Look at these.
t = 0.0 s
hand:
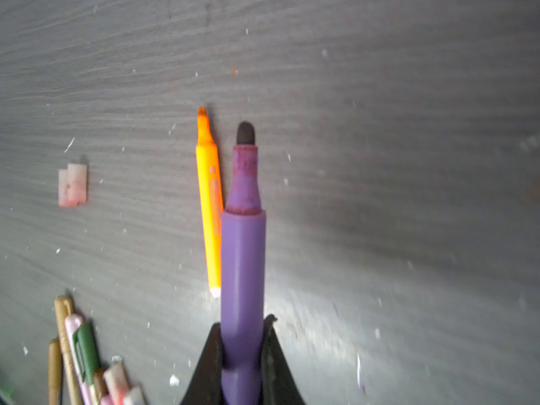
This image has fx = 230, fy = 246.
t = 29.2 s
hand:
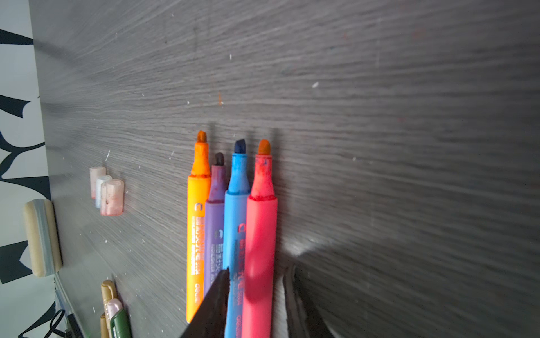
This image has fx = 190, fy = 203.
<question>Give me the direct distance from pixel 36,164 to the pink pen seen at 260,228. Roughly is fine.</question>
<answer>73cm.</answer>
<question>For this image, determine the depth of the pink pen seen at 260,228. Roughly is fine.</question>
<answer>9cm.</answer>
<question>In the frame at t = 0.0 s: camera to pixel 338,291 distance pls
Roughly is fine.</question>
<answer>14cm.</answer>
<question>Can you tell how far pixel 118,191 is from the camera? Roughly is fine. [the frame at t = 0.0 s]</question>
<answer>19cm.</answer>
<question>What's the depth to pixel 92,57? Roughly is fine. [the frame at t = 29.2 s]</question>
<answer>22cm.</answer>
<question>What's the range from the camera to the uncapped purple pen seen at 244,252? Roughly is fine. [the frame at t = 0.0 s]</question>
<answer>7cm.</answer>
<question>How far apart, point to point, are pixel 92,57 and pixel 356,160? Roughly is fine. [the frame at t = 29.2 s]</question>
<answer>31cm.</answer>
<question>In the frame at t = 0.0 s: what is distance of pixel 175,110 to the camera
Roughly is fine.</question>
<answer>17cm.</answer>
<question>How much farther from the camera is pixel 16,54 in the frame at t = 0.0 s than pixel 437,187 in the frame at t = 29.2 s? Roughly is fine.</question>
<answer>17cm.</answer>
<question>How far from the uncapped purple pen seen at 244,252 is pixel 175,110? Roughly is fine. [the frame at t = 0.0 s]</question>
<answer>15cm.</answer>
